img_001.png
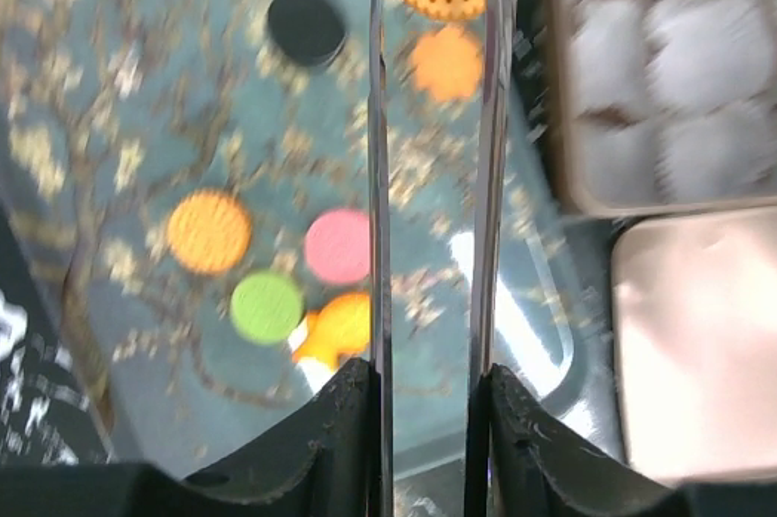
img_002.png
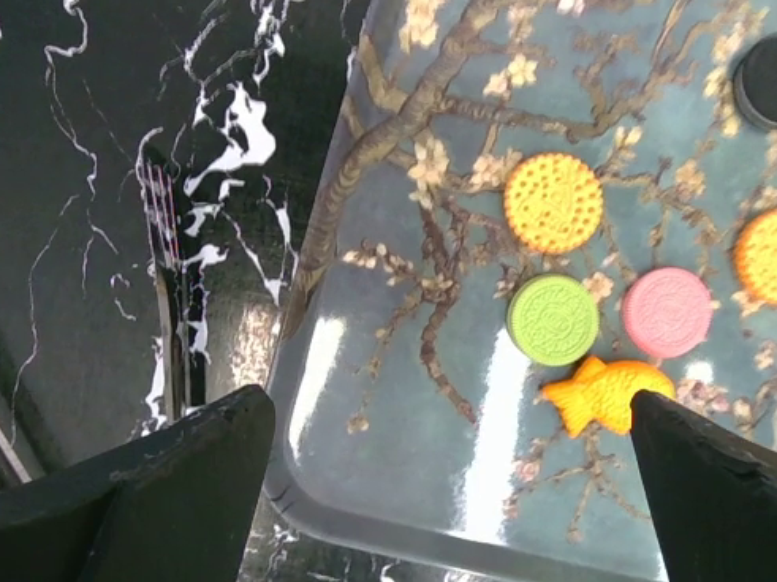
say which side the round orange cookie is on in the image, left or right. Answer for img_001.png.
left
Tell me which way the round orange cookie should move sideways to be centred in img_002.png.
left
